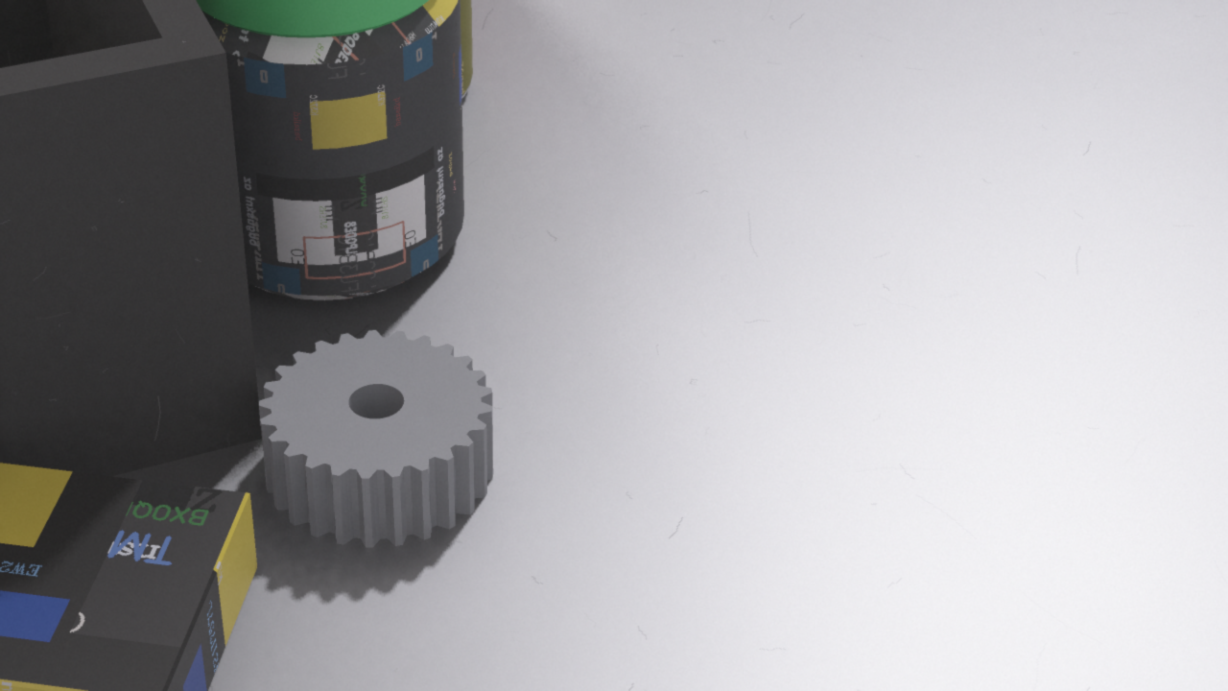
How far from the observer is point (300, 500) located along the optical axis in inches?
22.69

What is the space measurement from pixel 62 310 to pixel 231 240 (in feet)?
0.147

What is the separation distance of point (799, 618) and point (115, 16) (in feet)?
0.783

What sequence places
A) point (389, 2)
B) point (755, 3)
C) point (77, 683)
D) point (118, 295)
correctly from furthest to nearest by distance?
point (755, 3)
point (389, 2)
point (118, 295)
point (77, 683)

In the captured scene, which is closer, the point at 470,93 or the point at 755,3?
the point at 470,93

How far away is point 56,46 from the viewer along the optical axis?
717 mm

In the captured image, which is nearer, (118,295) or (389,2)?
(118,295)

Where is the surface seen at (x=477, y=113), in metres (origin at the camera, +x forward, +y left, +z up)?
(0.739, 0.045, 0.076)

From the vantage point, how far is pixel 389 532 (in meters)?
0.575

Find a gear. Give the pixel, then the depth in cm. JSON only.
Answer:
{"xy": [377, 438], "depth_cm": 57.3}

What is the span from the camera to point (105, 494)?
0.549m

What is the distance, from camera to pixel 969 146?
731mm

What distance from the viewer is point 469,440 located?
57.3cm

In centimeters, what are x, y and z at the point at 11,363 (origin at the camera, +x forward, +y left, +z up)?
(56.0, 15.0, -0.4)

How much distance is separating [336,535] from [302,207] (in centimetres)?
10.5

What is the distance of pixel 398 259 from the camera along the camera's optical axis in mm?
650

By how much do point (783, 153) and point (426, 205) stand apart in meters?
0.135

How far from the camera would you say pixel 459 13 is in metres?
0.636
